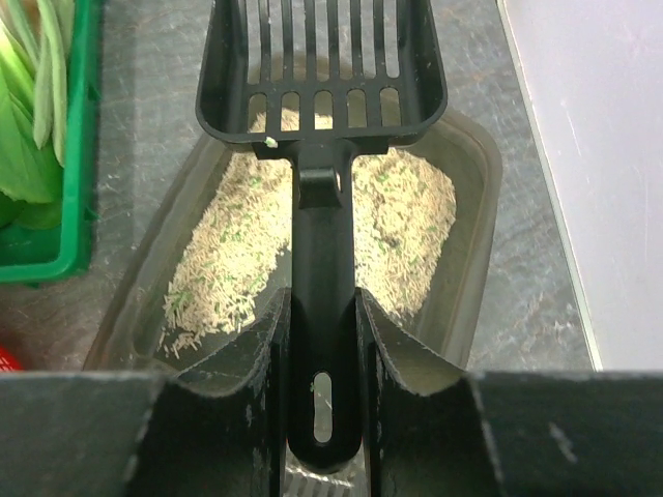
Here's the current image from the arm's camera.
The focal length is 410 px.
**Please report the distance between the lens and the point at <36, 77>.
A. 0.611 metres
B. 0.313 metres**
B.

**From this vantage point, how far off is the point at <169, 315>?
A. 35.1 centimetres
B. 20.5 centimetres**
A.

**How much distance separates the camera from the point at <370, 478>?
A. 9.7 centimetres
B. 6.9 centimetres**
A.

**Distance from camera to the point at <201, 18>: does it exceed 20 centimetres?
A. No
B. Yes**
B.

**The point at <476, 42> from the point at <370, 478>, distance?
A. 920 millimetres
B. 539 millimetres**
B.

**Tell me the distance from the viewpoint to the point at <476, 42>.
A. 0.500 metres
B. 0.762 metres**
A.

